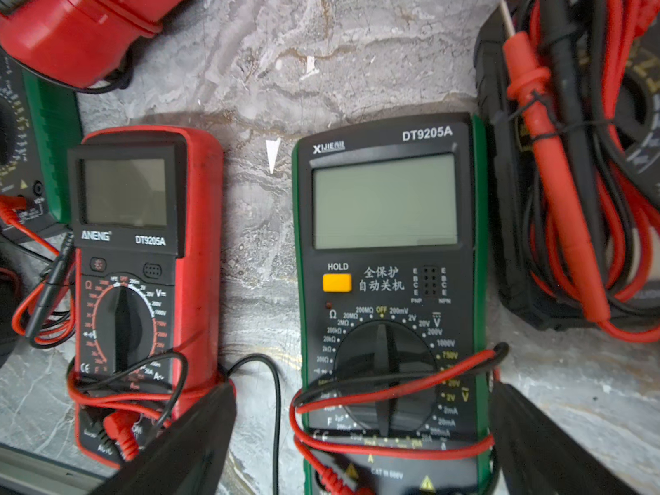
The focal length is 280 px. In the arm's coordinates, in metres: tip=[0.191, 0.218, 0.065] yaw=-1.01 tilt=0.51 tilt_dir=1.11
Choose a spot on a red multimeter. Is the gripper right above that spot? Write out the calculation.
Red multimeter: at (126, 193)
Going straight down, the gripper lands at: (378, 376)
Error right in the picture ≈ -0.145 m
Error up in the picture ≈ 0.073 m
Picture right, in the arm's axes = (cos(yaw), sin(yaw)) = (cos(-1.01), sin(-1.01)) = (0.532, -0.847)
Picture up, in the arm's axes = (-sin(yaw), cos(yaw)) = (0.847, 0.532)
Move = error right × picture right + error up × picture up = -0.145 × (0.532, -0.847) + 0.073 × (0.847, 0.532) = (-0.015, 0.162) m
New position = tip + move = (0.191, 0.218) + (-0.015, 0.162) = (0.176, 0.380) m
Distance to move = √((-0.015)² + 0.162²) = 0.163 m
Lined up (within 0.02 m)? 0.163 ≥ 0.02, so no
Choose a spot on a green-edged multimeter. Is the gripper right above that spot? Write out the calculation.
Green-edged multimeter: at (385, 201)
Going straight down, the gripper lands at: (378, 376)
Error right in the picture ≈ 0.001 m
Error up in the picture ≈ 0.067 m
Picture right, in the arm's axes = (cos(yaw), sin(yaw)) = (cos(-1.01), sin(-1.01)) = (0.532, -0.847)
Picture up, in the arm's axes = (-sin(yaw), cos(yaw)) = (0.847, 0.532)
Move = error right × picture right + error up × picture up = 0.001 × (0.532, -0.847) + 0.067 × (0.847, 0.532) = (0.057, 0.035) m
New position = tip + move = (0.191, 0.218) + (0.057, 0.035) = (0.248, 0.253) m
Distance to move = √(0.057² + 0.035²) = 0.067 m
Lined up (within 0.02 m)? 0.067 ≥ 0.02, so no
